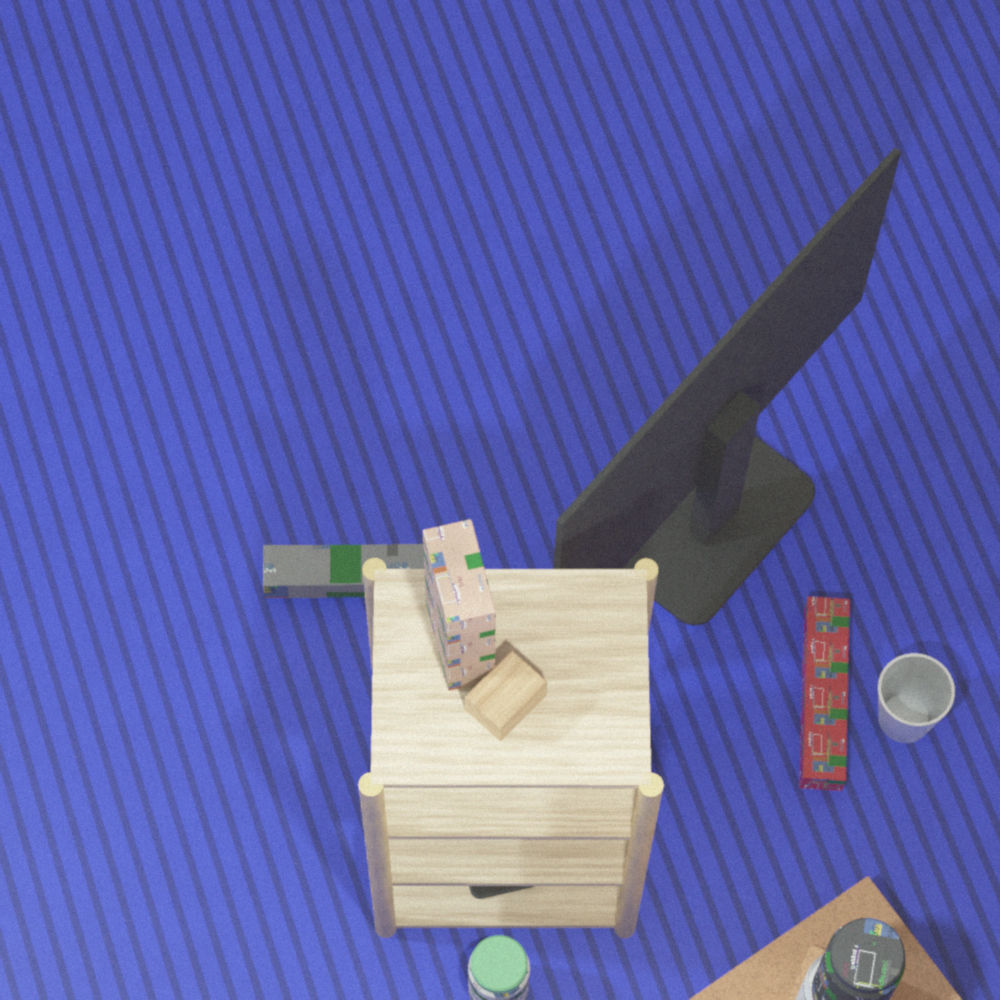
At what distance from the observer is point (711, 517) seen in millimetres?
3095

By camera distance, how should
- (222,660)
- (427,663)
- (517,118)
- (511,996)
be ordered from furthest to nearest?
(517,118) → (222,660) → (511,996) → (427,663)

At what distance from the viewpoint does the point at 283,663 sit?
3.122 meters

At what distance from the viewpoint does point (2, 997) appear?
117.29 inches

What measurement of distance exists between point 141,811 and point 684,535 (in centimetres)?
64.7

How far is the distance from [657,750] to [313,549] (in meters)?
0.421

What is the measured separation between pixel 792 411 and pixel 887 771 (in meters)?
0.422

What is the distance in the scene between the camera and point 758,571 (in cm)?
316.8

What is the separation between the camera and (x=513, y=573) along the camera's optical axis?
2.645 meters

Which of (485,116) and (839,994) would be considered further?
(485,116)

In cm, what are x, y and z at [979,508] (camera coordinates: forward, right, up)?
(319.9, 52.0, -0.9)

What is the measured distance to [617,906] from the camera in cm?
301.1

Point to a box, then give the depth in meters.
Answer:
(329, 568), 3.125 meters

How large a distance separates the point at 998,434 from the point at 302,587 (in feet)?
2.562

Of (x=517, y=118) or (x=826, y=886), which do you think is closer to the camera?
(x=826, y=886)

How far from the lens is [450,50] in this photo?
134.63 inches

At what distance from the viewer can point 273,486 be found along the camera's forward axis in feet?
10.505

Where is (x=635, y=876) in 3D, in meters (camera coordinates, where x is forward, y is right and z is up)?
(2.797, 0.128, -0.357)
